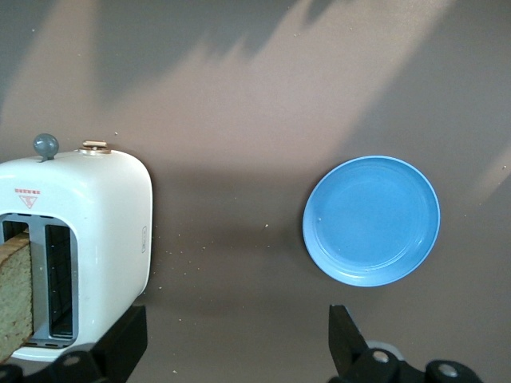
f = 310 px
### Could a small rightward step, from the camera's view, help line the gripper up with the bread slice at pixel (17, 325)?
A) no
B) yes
A

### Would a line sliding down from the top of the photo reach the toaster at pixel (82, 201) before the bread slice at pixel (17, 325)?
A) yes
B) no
A

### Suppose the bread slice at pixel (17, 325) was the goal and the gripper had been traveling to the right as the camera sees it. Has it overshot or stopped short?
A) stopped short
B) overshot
B

